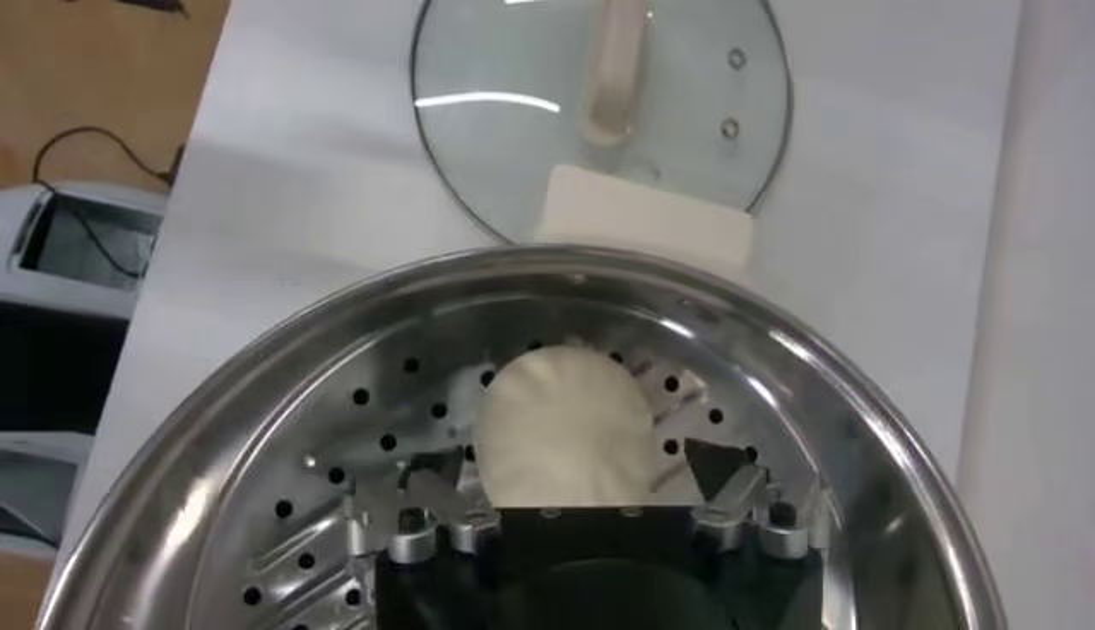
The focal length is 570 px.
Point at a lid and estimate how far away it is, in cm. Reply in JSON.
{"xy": [625, 88], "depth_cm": 36.0}
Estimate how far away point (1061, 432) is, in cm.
37.3
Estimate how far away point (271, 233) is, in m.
0.39
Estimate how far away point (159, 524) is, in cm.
20.3
